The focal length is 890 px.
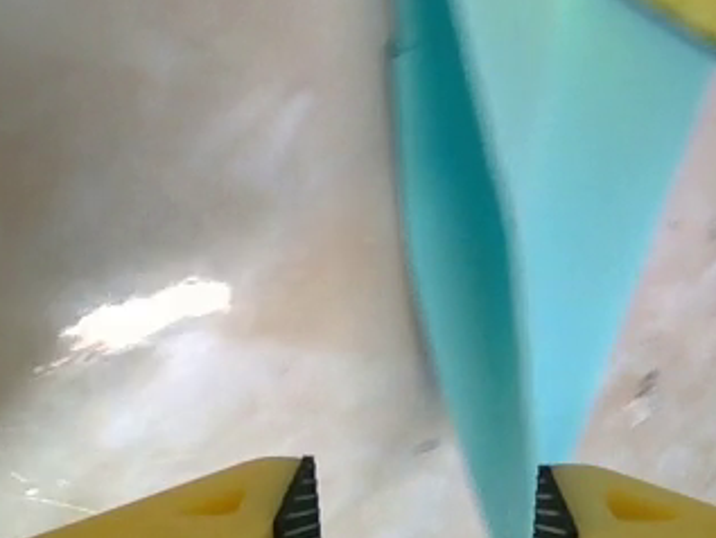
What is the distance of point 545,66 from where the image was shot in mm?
148

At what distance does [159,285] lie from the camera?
0.11 m

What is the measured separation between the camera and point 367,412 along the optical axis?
0.15 m

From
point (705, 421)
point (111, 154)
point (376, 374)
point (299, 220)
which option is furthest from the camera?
point (705, 421)

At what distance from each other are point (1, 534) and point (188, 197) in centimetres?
4.5

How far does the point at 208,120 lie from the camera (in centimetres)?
11.1

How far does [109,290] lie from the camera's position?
109 millimetres

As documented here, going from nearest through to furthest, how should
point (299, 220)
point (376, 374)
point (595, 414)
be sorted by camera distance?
point (299, 220)
point (376, 374)
point (595, 414)

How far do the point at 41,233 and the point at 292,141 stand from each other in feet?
0.12

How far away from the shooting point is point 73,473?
114mm

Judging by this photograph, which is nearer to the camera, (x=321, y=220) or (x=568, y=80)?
(x=321, y=220)

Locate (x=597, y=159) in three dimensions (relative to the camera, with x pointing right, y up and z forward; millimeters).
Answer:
(45, 20, 163)

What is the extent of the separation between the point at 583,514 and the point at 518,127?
0.08 meters

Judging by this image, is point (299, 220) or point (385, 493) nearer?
point (299, 220)

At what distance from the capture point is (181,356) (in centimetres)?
12.0

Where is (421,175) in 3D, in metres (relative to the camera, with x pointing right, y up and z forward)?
(0.010, 0.015, 0.137)

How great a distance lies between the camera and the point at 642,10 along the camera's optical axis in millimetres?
160

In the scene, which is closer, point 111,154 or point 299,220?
point 111,154

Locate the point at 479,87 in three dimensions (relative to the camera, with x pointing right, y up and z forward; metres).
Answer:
(0.019, 0.029, 0.138)

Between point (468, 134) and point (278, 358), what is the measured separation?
45 millimetres

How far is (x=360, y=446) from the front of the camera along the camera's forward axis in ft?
0.49

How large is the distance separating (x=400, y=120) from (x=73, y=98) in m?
0.05

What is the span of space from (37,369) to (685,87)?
0.13m
